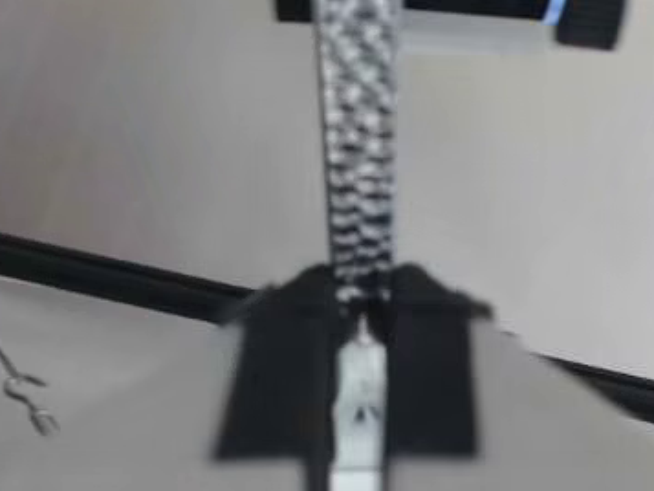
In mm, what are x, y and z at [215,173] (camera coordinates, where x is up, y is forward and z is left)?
(44, 722, 69)

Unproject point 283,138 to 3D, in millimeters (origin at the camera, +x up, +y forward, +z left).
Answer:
(65, 713, 27)

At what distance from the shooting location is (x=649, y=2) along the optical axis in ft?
2.167

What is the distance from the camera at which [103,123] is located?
0.723 metres

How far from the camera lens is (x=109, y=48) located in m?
0.713

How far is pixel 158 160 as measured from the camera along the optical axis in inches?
28.51

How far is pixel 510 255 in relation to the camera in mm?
718

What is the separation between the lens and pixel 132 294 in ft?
2.350

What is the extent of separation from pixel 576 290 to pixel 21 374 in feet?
1.102

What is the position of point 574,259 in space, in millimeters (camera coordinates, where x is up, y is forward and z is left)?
(-8, 717, -152)

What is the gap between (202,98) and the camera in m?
0.713

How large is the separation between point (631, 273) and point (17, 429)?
0.375 m

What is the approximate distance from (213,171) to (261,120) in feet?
0.143

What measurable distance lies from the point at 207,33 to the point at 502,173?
0.638 ft

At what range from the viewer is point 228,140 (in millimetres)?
717

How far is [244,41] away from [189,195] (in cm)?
10.0

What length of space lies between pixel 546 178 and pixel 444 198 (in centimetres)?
6.2

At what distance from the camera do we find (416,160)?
2.297 feet
